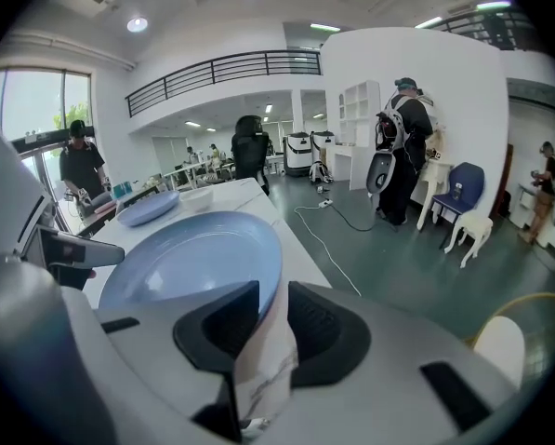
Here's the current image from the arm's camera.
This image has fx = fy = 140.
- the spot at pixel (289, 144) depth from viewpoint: 3.09 m.
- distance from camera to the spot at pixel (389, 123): 0.90 m.
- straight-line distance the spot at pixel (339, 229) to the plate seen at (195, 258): 1.46 m.
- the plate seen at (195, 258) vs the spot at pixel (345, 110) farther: The spot at pixel (345, 110).
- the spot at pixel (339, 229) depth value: 1.42 m.
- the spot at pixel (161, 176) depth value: 4.46 m.
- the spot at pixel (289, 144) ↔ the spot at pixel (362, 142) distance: 1.64 m.
